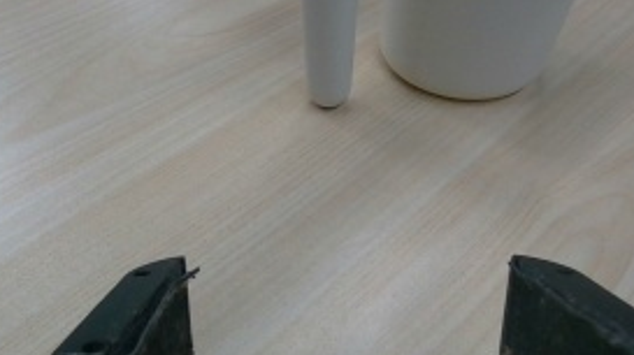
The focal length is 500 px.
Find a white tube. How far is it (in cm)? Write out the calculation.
Pixel: (323, 73)
Endpoints: (305, 41), (354, 41)
Span in pixels = 354 - 305 = 49 px
True span ≈ 1.7 cm
Distance = focal length * true span / span in pixels = 500 * 1.7 / 49 = 17.3 cm
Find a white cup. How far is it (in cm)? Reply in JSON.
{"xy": [470, 26], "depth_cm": 17.7}
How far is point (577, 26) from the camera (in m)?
0.240
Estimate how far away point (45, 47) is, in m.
0.229
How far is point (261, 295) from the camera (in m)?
0.149
